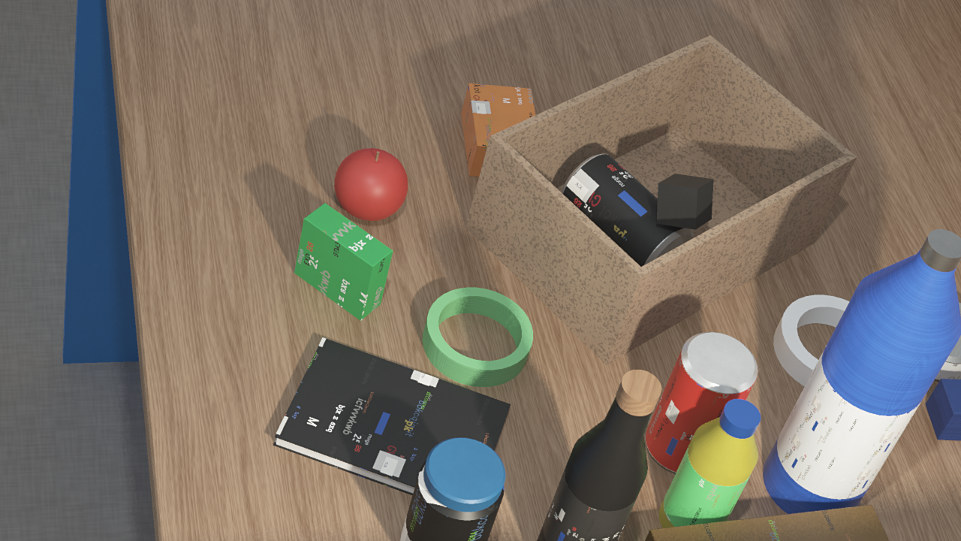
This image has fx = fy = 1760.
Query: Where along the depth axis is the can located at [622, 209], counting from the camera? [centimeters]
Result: 165 centimetres
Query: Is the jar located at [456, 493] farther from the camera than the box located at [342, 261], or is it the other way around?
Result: The box
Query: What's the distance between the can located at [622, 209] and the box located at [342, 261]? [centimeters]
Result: 28 centimetres
